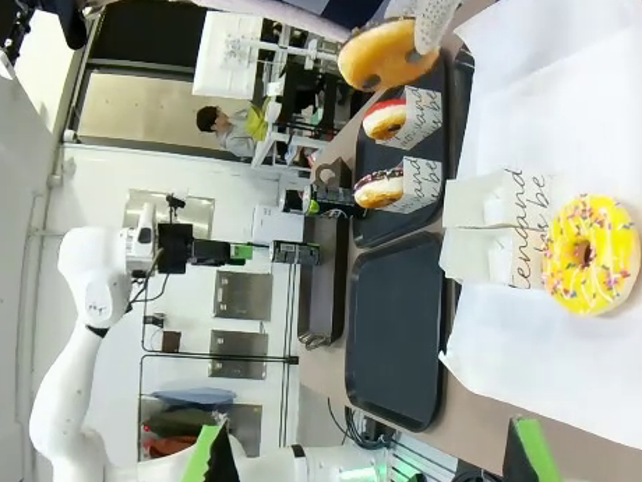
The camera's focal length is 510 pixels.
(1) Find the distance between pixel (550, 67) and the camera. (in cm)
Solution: 42.4 centimetres
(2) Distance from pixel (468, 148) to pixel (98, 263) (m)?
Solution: 0.588 metres
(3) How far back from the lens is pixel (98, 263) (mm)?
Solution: 775 millimetres
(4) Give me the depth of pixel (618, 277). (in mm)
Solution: 308 millimetres
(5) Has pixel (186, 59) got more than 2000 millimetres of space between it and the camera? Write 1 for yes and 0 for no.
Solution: 1
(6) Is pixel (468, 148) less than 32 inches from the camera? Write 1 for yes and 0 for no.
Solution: 1
